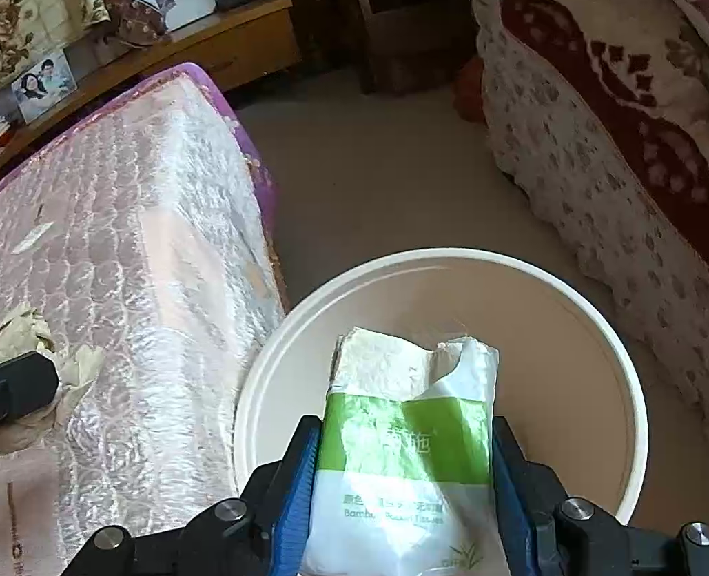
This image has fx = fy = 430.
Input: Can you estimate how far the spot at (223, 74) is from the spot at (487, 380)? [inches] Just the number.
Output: 59.0
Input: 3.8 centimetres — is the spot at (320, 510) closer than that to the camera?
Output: no
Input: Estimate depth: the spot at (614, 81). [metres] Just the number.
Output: 0.397
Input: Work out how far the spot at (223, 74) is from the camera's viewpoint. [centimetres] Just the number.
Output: 129.7
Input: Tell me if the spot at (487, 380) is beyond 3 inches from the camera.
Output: yes
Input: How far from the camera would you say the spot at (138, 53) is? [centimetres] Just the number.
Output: 123.2
